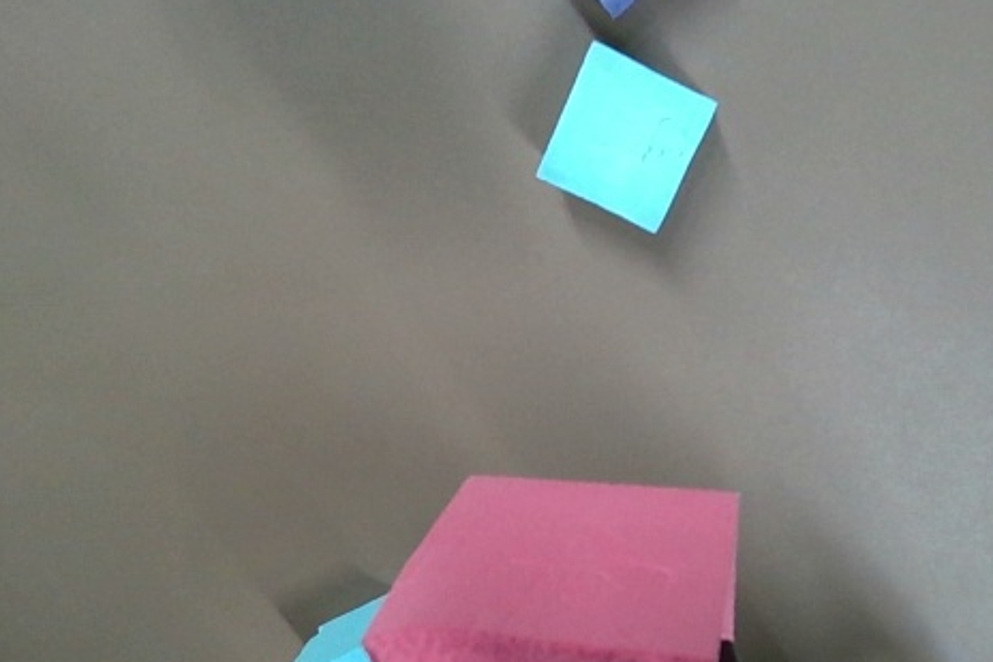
<question>Is the light blue block near 632,127 narrow enough for a 5.2 in grip?</question>
<answer>yep</answer>
<question>The location of the light blue block near 632,127: how do I move the dark pink block near 551,626 there, using the camera's left/right, up/down and forward/back?</question>
<answer>right: 0.7 in, up: 5.9 in, forward: 8.9 in</answer>
